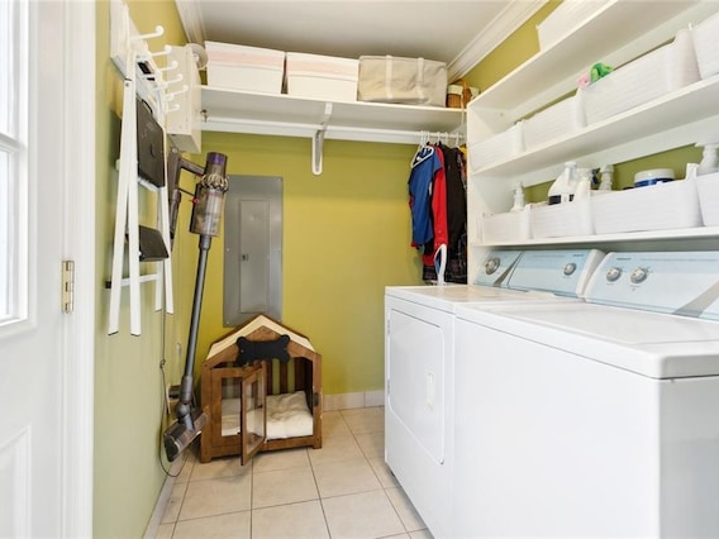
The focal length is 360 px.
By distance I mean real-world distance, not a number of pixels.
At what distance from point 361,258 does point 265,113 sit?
119cm

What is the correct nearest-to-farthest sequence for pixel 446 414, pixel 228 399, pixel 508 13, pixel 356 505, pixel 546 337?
pixel 546 337, pixel 446 414, pixel 356 505, pixel 508 13, pixel 228 399

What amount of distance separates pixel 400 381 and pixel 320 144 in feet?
5.43

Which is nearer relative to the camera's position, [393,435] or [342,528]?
[342,528]

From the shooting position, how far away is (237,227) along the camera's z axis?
2519 mm

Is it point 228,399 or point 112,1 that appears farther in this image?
point 228,399

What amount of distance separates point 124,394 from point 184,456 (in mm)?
1088

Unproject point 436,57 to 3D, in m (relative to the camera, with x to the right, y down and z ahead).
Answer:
(0.53, -1.48, 2.51)

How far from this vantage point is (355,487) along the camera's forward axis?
1.76 meters

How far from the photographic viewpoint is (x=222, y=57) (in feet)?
6.64

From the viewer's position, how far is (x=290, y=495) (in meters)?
1.70

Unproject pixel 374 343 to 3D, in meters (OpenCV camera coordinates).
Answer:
(0.11, 0.57, 2.77)

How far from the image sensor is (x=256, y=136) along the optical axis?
2524mm

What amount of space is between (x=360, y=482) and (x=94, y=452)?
4.17 ft

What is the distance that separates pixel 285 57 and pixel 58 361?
1.99 m

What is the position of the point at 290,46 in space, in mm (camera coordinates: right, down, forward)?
(-456, -1470, 2351)

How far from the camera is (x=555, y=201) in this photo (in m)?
1.58

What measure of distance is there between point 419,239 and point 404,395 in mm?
1155

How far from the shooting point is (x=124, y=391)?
3.76ft

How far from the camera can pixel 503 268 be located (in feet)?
6.15

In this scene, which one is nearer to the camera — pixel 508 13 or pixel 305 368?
pixel 508 13

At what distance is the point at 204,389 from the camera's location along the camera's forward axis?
193cm

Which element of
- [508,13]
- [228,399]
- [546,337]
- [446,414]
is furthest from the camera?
[228,399]
